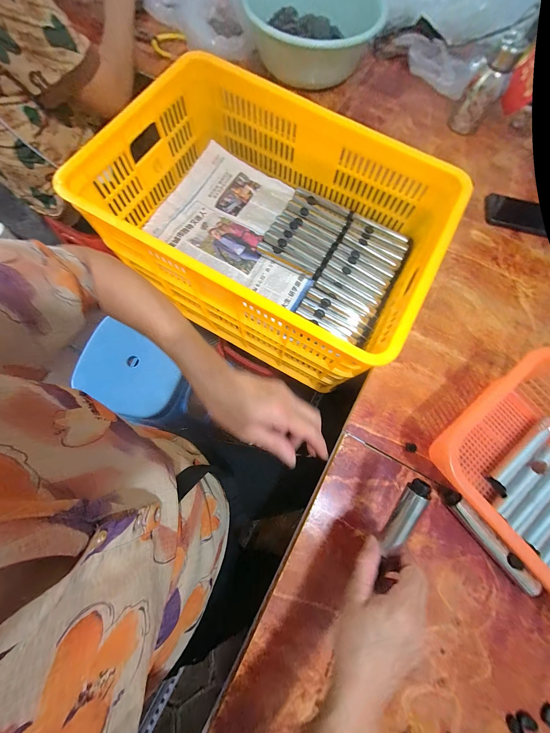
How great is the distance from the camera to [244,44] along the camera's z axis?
549 mm

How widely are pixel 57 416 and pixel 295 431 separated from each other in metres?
0.204

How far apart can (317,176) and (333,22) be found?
35.0 cm

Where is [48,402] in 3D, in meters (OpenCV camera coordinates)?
(-0.175, 0.028, 0.191)

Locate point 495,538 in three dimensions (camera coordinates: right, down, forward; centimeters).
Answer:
(30.6, 23.9, 34.4)

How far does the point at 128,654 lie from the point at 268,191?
2.572 ft

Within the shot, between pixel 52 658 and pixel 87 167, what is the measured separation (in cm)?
61.1

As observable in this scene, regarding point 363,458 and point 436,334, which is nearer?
point 363,458

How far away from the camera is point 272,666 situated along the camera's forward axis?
309 mm

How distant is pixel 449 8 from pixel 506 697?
1.358m

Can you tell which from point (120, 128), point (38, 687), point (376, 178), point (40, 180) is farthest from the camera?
point (40, 180)

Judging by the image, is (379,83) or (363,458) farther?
(379,83)

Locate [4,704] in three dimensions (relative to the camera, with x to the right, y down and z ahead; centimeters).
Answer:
(-15.0, 18.7, 13.7)

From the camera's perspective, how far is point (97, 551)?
19.6 centimetres

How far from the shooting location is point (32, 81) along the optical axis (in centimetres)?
45.1

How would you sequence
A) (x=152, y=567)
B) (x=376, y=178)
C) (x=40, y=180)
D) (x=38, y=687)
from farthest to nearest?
1. (x=40, y=180)
2. (x=376, y=178)
3. (x=152, y=567)
4. (x=38, y=687)

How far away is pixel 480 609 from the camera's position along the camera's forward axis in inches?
13.35

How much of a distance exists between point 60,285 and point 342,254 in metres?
0.502

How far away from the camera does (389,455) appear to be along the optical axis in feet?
1.261

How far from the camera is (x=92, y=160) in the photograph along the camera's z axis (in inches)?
16.58

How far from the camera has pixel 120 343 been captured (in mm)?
650

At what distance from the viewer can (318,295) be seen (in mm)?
518

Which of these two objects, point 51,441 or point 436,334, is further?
point 436,334
